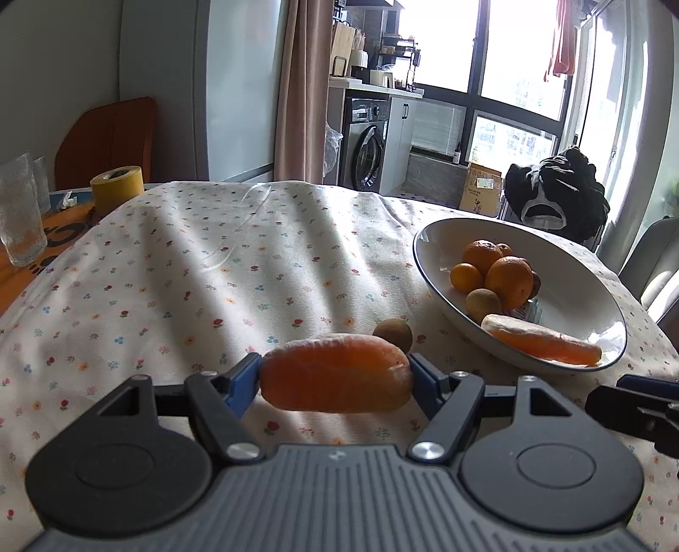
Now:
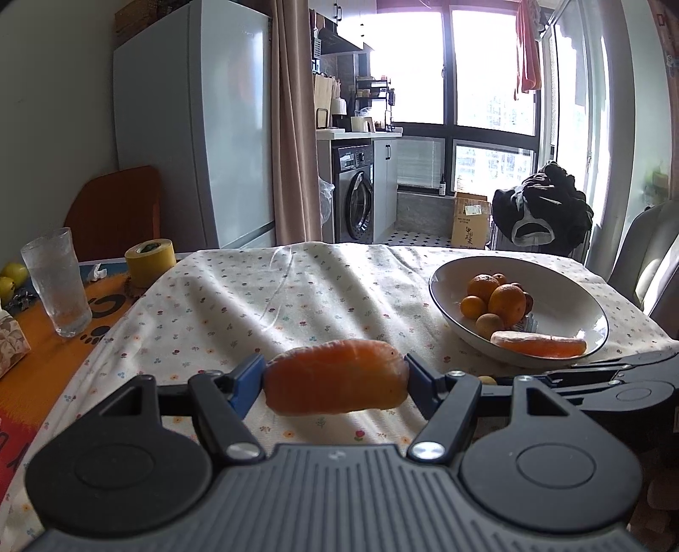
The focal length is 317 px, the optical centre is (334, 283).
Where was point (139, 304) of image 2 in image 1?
[90, 233]
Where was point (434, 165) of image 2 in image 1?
[451, 132]
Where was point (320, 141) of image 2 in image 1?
[333, 88]
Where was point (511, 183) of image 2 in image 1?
[528, 162]
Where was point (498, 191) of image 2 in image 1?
[513, 165]
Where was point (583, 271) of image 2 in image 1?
[597, 264]
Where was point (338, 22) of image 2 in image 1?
out of view
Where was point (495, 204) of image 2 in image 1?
[508, 178]
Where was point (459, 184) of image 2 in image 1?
[474, 155]
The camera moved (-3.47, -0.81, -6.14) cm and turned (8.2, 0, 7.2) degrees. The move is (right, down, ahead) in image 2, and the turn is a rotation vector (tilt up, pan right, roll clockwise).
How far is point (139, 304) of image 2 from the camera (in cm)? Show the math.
Match in image 1: (90, 233)
Lens distortion: too large to triangulate
Depth by eye ≈ 33.6 cm
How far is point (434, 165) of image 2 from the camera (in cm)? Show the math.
Match in image 1: (451, 132)
Lens distortion: too large to triangulate
Depth by eye ≈ 263.4 cm
